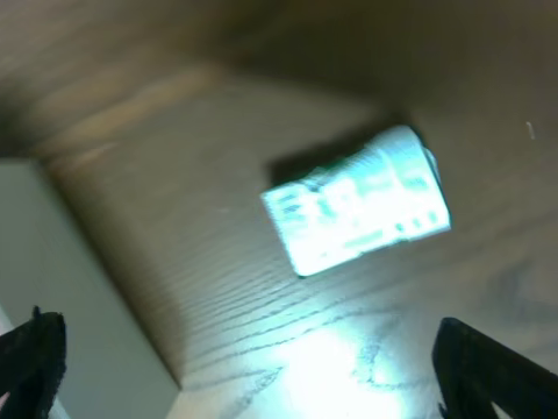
If I'm looking through this camera, how far away is the surface at (489, 54)? Answer in mm.
217 mm
The surface at (359, 54) is how far from the surface at (335, 385)? Answer in mm.
206 mm
How far away from the viewer does the surface at (214, 303) sit? Answer in mm.
247 mm
Depth estimate for the surface at (335, 385), please. Answer in mm.
249 mm
Quick one: depth of the surface at (359, 54)? Answer in mm.
221 mm
How far is the surface at (489, 56) from me, looking through this camera? Answer in mm.
217 mm
In this picture, how far from the camera is the surface at (305, 371)? Answer in mm.
249 mm
